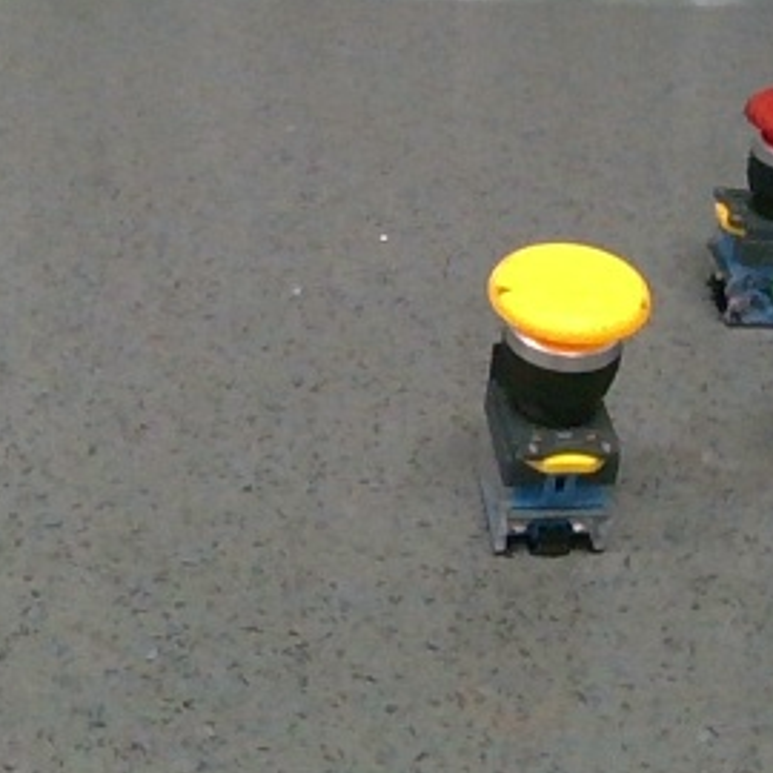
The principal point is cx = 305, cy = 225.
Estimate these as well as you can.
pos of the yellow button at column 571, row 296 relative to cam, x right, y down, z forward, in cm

(6.4, 1.7, 27.4)

